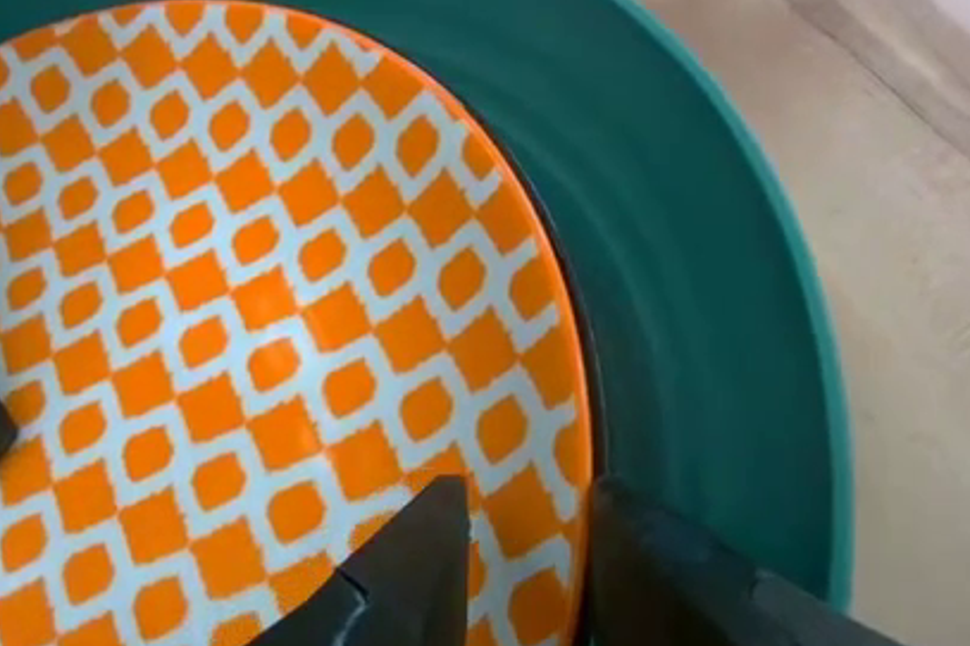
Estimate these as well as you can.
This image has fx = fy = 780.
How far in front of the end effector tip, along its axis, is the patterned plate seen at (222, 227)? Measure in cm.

5.6 centimetres.

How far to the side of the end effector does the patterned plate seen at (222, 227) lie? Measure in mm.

Left by 60 millimetres.

